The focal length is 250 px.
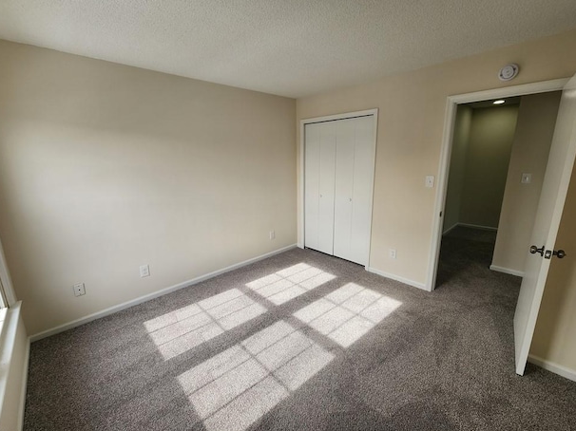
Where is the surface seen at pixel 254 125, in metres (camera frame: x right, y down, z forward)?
(-0.43, -1.16, 3.21)

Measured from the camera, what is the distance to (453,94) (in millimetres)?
2259

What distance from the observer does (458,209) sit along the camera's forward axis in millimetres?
5161

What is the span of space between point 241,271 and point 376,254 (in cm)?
176

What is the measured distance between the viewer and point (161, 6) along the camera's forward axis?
1386 mm

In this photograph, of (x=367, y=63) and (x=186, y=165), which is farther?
(x=186, y=165)

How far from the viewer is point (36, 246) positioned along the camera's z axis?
2.00m

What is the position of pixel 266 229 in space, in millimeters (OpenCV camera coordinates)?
(-309, 201, 3661)

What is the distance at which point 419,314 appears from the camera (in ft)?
7.63

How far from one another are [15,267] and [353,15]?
299 centimetres

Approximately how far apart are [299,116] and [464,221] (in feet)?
13.8

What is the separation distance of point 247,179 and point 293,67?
1.43 m

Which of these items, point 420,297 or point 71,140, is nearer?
point 71,140

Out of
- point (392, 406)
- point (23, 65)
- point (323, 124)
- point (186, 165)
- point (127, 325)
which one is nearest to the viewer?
point (392, 406)

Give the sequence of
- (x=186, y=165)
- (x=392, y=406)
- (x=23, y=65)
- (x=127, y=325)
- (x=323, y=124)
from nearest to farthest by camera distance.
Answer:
1. (x=392, y=406)
2. (x=23, y=65)
3. (x=127, y=325)
4. (x=186, y=165)
5. (x=323, y=124)

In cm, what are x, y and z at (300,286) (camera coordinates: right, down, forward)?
(15, 82, 290)

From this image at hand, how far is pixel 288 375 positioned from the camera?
5.64 ft

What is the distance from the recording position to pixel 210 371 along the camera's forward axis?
5.81 feet

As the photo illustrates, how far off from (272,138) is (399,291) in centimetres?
251

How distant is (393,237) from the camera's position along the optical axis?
2931 millimetres

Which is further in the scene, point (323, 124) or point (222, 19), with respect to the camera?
point (323, 124)

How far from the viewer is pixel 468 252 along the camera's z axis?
148 inches

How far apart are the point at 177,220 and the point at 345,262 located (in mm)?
2257
